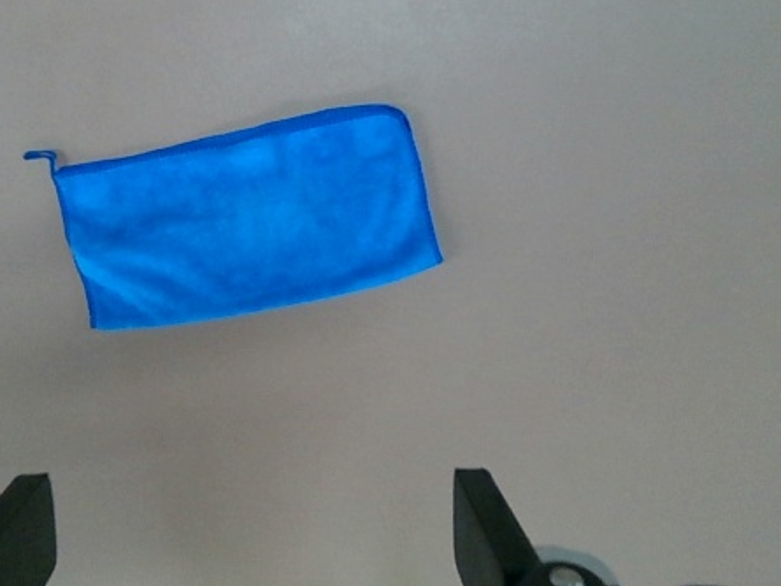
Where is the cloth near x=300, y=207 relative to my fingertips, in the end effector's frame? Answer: 1.6 centimeters right, then 3.7 centimeters up, then 40.2 centimeters forward
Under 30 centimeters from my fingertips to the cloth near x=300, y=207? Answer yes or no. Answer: no
